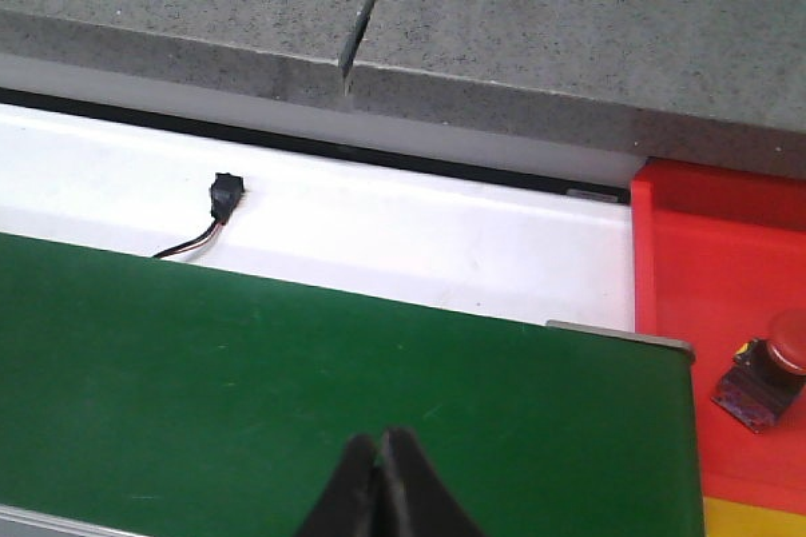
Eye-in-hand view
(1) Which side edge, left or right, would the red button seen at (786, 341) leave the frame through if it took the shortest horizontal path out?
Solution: Right.
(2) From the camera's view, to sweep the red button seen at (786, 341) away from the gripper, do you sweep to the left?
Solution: No.
